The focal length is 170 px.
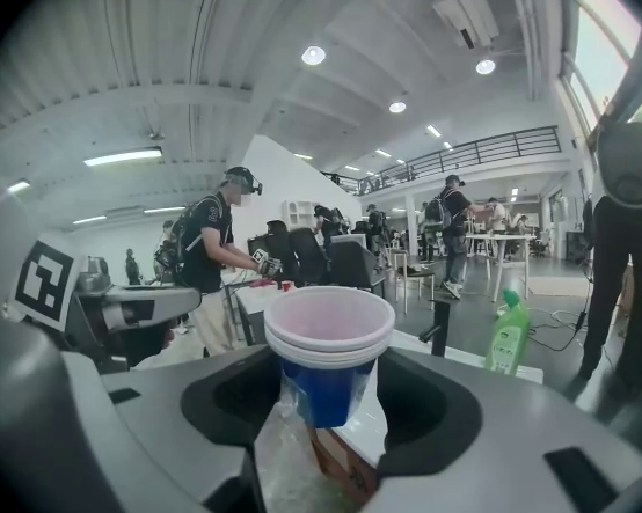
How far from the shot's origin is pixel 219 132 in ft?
6.84

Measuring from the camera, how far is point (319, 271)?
1762mm

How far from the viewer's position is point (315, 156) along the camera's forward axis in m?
8.04

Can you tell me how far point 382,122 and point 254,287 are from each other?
744.0cm

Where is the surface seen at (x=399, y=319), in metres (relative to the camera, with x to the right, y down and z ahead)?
(0.778, 0.627, 1.593)

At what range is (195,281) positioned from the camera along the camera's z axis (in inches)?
38.40

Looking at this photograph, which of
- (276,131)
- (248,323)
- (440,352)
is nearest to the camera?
(440,352)

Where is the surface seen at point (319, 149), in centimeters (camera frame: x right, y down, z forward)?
(-12.6, -515.5, 775.9)

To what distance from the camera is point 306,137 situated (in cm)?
700.9

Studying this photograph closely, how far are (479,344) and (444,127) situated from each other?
6.65 meters

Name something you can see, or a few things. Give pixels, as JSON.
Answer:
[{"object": "loose clear plastic sleeve", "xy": [281, 476]}]

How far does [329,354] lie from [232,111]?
2753mm

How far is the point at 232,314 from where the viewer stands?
2292 mm

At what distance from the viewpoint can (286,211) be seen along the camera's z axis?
13.294 ft

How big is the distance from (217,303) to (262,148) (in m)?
4.02

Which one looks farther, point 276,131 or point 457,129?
point 276,131

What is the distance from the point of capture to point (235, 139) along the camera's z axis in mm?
2136

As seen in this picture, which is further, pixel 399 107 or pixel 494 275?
pixel 399 107
